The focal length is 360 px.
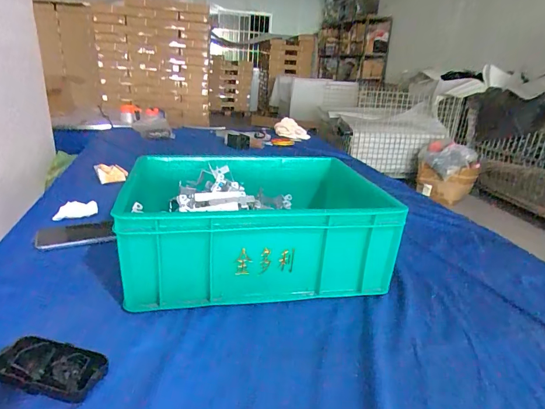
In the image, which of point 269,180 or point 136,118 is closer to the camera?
point 269,180

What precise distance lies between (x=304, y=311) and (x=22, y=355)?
1.133ft

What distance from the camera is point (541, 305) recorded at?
0.56m

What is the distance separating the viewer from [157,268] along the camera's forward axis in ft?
1.57

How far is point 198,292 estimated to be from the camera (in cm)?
50.9

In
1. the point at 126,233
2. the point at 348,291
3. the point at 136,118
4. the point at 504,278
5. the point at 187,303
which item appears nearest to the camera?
the point at 126,233

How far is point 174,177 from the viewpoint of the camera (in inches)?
28.24

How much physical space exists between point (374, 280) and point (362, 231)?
92 mm

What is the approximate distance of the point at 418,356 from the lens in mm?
468

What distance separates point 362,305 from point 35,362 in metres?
0.41

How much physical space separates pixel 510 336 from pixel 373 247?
212 millimetres

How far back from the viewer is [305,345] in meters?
0.51

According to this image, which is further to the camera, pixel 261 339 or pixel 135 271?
pixel 261 339

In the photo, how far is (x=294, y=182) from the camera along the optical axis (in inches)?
30.76

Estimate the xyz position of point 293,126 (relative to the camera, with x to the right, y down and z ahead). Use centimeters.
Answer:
(9.9, -37.6, 175.3)

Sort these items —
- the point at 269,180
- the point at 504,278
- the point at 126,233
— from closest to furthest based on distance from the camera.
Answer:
the point at 126,233, the point at 504,278, the point at 269,180

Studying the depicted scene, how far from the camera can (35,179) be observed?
129.0 centimetres

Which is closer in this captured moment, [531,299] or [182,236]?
[182,236]

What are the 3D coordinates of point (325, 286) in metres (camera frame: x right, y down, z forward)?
(0.079, 0.122, 0.547)

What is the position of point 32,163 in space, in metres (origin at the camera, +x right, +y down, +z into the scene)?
(-0.840, -0.143, 1.264)

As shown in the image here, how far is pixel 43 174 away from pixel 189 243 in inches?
45.31

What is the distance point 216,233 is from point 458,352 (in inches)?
13.64

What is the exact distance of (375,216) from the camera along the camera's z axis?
0.51 meters
